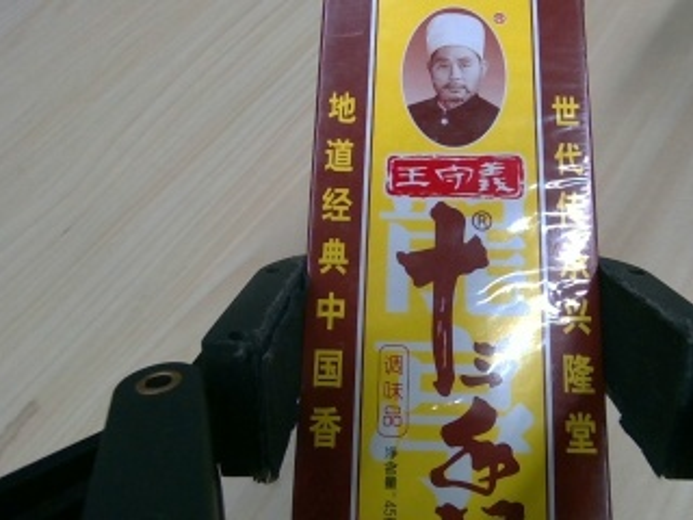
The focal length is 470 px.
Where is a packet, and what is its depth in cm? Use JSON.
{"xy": [453, 404], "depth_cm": 7.9}
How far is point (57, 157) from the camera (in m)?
0.24
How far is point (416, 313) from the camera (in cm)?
8.2
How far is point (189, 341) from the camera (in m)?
0.19
